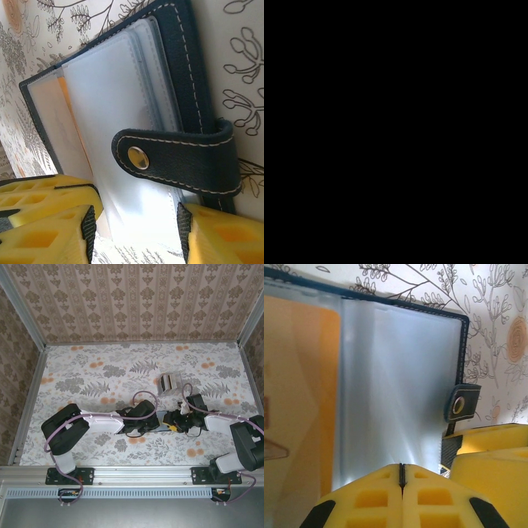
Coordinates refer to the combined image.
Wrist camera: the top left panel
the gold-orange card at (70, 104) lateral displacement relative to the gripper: left by 0.04 meters
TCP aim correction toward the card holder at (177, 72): right by 0.01 meters, then up by 0.06 meters
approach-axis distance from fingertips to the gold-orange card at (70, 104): 0.07 meters
